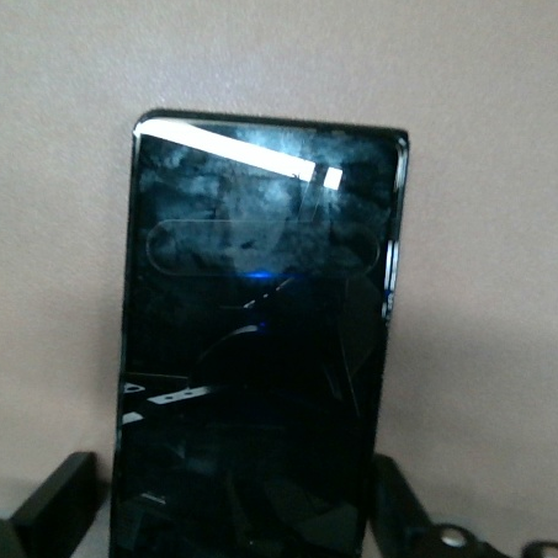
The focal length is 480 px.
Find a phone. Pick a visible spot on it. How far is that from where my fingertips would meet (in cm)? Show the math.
Where the fingertips would meet: at (236, 466), depth ~ 16.4 cm
Phone: at (259, 341), depth ~ 12.5 cm
Ahead = object depth - fingertip depth = 12.5 - 16.4 = -3.9 cm
Right of the fingertips ~ 0.9 cm
Down from the fingertips ~ -4.7 cm
Distance = sqrt(ahead**2 + right**2 + down**2) = sqrt((-3.9)**2 + 0.9**2 + (-4.7)**2) = 6.2 cm
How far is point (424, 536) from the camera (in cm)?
10.5
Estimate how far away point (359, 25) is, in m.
0.128
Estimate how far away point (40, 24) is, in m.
0.128
